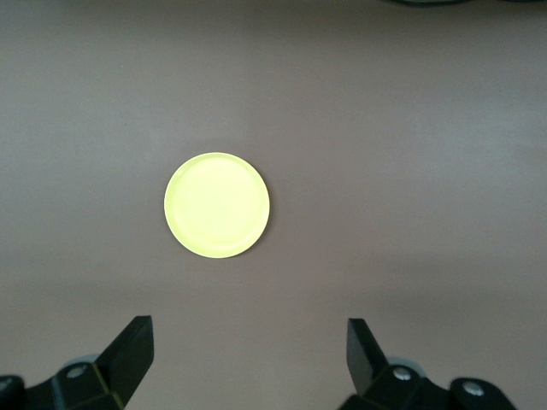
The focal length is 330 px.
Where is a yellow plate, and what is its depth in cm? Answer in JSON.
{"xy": [217, 200], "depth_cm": 59.0}
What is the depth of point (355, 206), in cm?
58.4
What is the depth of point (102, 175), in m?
0.59
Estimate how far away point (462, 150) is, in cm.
57.1
